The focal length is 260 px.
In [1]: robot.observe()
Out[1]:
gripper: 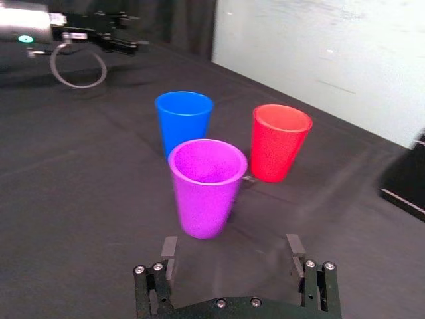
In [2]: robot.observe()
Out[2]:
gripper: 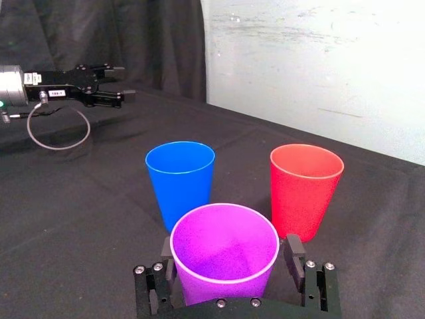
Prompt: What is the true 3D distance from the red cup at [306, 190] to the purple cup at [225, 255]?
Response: Close to 85 millimetres.

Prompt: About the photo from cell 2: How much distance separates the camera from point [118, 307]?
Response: About 200 millimetres from the camera.

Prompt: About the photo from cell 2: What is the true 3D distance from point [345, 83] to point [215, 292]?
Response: Around 706 millimetres, point to point.

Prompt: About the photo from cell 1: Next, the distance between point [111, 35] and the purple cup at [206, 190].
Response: Estimated: 371 millimetres.

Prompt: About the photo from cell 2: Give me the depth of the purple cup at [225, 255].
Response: I'd say 191 millimetres.

